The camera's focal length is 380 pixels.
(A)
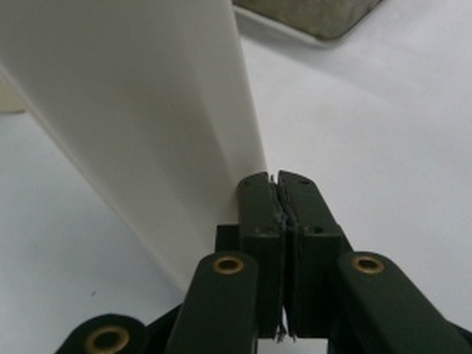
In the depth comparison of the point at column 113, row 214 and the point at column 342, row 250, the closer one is the point at column 342, row 250.
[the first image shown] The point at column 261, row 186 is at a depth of 11 cm.
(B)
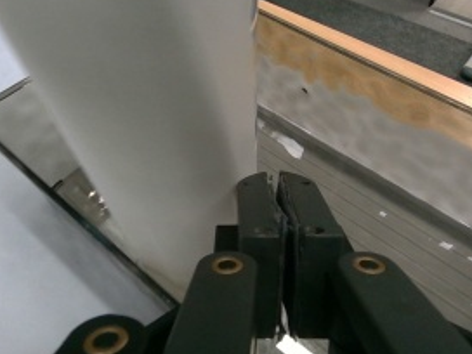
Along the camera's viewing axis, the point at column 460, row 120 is 18 cm out.
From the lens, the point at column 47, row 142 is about 21 cm away.
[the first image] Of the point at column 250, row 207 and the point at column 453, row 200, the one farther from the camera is the point at column 453, row 200.
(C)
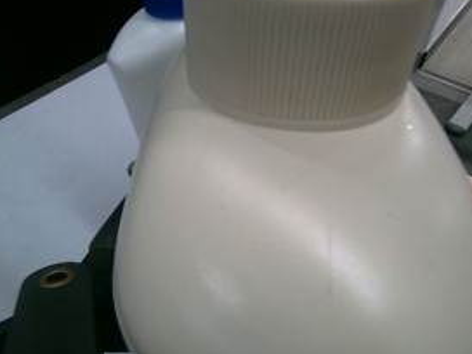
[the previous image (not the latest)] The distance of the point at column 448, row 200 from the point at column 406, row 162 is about 3 cm.
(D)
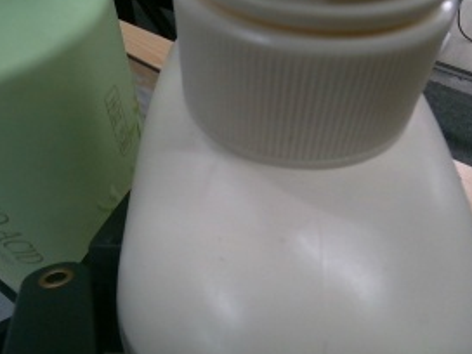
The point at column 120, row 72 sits 11 cm from the camera.
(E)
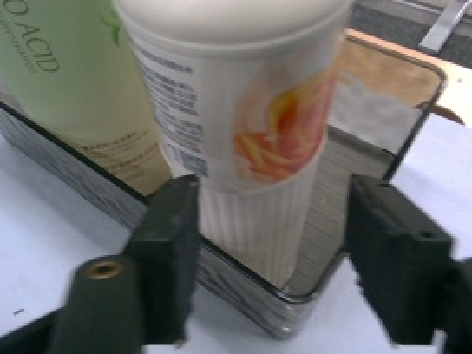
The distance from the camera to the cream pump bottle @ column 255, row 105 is 9 cm.
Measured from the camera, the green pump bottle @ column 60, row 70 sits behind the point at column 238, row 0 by 8 cm.
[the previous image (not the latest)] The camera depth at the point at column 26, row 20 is 8 cm.
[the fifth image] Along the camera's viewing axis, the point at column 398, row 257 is 7 cm out.
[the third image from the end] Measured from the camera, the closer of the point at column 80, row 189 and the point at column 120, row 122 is the point at column 80, row 189.
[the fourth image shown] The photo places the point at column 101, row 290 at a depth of 8 cm.
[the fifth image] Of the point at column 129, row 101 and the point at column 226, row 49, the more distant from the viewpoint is the point at column 129, row 101.
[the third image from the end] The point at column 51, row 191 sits 41 cm from the camera.
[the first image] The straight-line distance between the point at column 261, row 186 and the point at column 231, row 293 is 5 cm.
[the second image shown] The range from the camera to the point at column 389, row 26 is 134 cm.
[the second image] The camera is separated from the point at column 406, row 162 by 22 cm.
